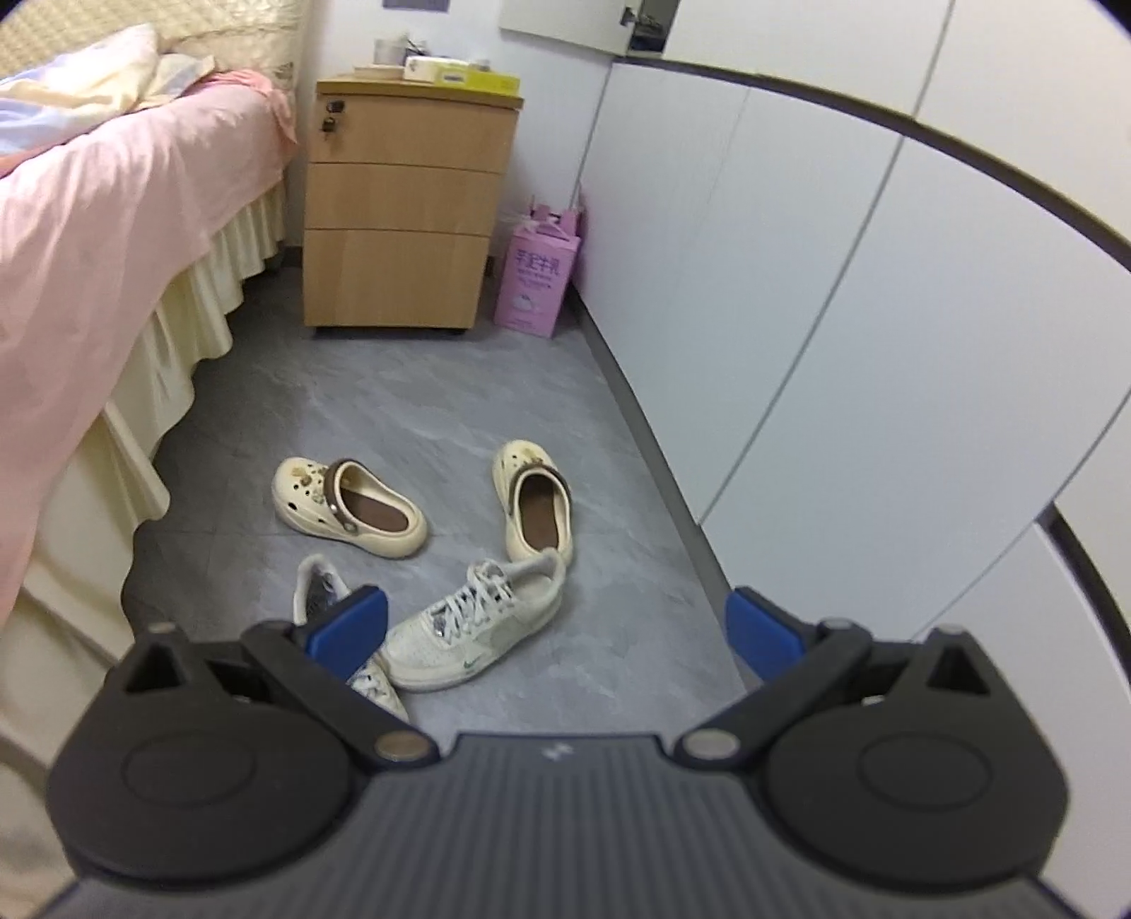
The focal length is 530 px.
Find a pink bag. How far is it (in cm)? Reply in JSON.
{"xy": [543, 247], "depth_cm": 117.4}
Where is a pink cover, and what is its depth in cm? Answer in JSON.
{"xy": [225, 151], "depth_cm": 63.2}
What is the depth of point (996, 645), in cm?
34.5
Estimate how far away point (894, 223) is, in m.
0.452
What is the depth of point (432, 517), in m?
0.817
